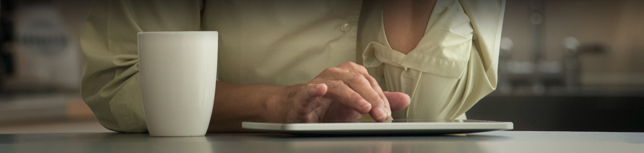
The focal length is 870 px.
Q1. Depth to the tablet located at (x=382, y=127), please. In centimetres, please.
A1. 80.0 centimetres

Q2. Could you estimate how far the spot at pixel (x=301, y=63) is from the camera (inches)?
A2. 49.6 inches

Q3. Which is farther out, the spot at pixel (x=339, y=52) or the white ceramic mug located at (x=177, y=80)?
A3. the spot at pixel (x=339, y=52)

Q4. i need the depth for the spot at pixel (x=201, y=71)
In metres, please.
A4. 0.867 metres

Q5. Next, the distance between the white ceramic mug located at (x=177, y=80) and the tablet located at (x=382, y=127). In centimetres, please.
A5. 21.2 centimetres

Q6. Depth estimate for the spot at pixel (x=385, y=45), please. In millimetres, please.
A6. 1177 millimetres

